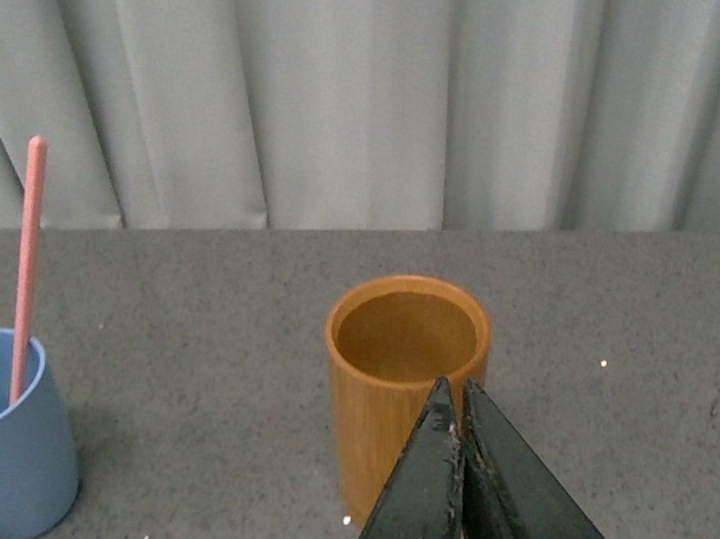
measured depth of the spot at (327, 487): 391 mm
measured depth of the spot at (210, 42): 510 mm
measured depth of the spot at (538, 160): 575 mm
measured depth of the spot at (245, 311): 525 mm
